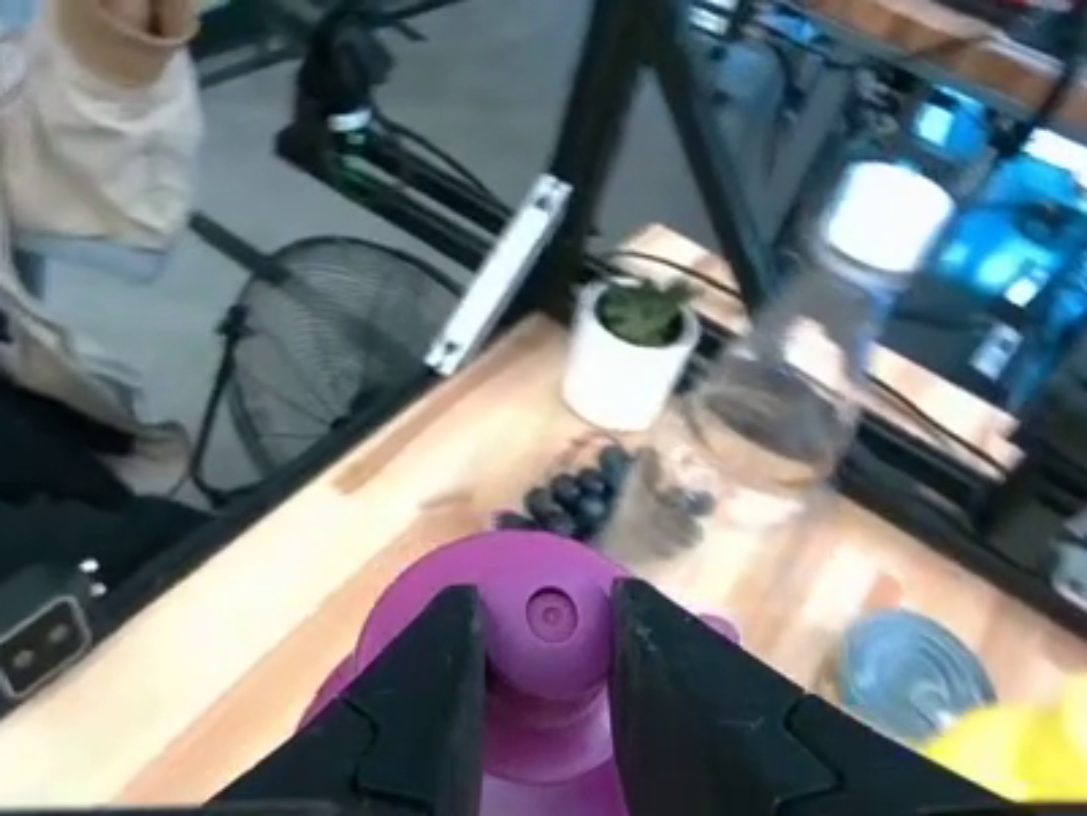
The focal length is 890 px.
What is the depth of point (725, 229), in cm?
55.0
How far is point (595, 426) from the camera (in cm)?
60.8
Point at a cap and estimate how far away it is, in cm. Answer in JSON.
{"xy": [890, 212], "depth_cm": 27.8}
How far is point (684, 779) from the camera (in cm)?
7.7
